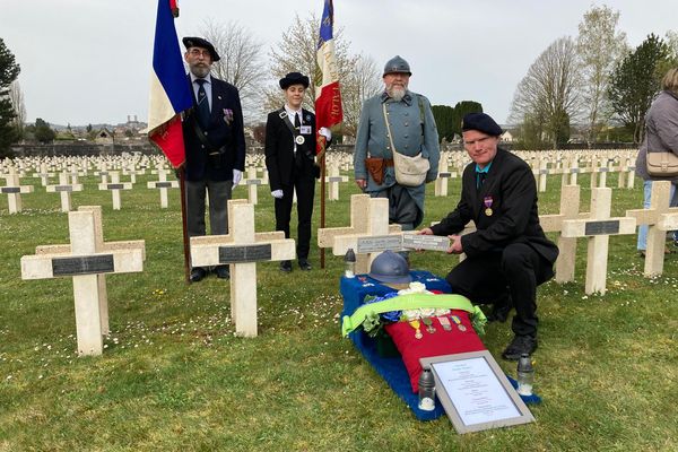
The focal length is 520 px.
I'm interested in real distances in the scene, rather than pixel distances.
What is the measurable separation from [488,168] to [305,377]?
1.91m

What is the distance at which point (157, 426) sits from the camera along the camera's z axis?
272 centimetres

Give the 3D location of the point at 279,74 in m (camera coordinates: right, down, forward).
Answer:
(-3.03, -7.77, 26.64)

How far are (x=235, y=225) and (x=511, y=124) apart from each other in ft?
162

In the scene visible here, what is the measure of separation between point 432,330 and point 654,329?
206 centimetres

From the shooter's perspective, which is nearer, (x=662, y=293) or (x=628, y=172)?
(x=662, y=293)

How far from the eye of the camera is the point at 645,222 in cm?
503

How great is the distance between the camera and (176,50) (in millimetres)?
4543

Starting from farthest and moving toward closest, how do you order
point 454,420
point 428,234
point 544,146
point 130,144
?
1. point 130,144
2. point 544,146
3. point 428,234
4. point 454,420

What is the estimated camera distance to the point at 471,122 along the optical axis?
352cm

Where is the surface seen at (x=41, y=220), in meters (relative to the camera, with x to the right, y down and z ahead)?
(-5.75, -0.10, 10.05)

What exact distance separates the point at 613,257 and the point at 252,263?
15.2 ft

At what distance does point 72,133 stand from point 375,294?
84.6 metres

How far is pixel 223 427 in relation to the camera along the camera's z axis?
2701mm

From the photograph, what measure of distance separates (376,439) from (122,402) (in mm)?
1485

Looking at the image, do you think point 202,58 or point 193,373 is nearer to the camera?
point 193,373

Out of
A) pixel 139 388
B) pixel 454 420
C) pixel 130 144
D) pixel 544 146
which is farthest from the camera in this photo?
pixel 130 144

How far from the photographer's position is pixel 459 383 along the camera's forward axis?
272 centimetres

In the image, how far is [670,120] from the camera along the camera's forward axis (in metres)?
5.42

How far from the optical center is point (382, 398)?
9.66 feet

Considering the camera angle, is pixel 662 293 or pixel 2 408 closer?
pixel 2 408

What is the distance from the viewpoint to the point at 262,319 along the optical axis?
4328 mm

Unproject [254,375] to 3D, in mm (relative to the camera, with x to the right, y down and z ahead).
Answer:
(-529, 942, 3277)
